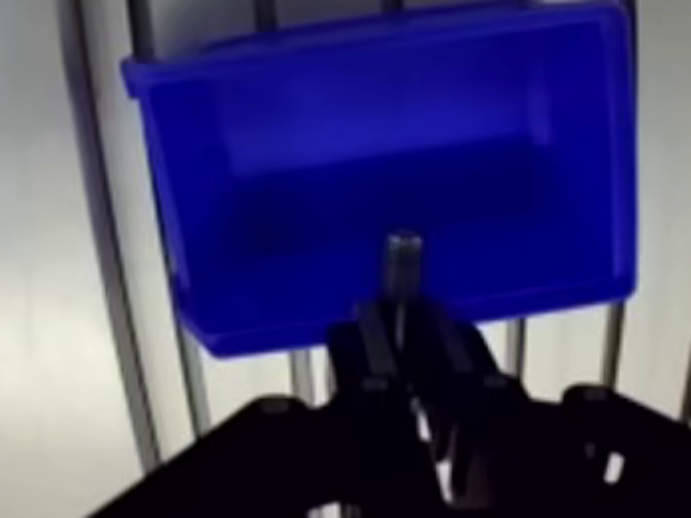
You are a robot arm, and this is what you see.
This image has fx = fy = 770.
Which of point 22,126 and point 616,315 is at the front, depth-wise? Point 22,126.
Camera-to-point 329,146 range? No need to be exact. 305 millimeters.
distance from camera to point 36,363? No need to be exact. 325 millimeters.
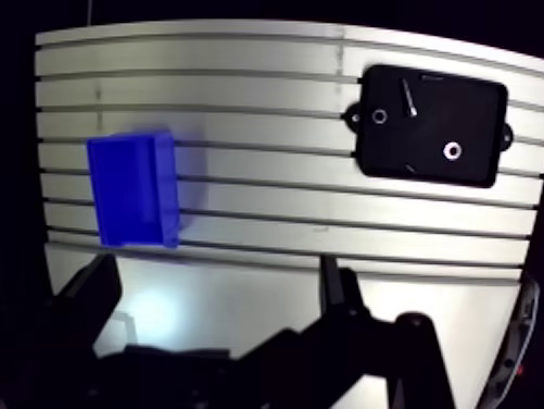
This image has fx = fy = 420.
Camera-to-point 328,200 range? No need to be exact. 577 millimeters.
distance from camera to point 364,180? No need to be exact. 563 millimeters.
